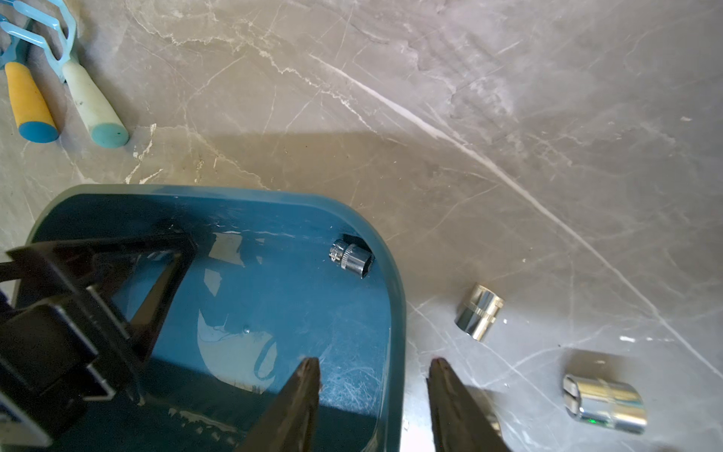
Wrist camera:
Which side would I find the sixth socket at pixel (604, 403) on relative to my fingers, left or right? right
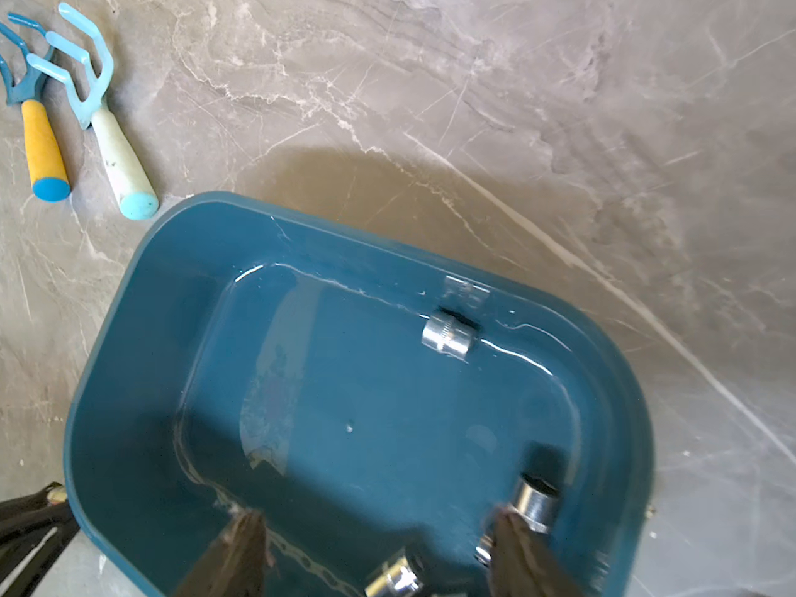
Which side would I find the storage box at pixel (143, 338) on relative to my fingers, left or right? left
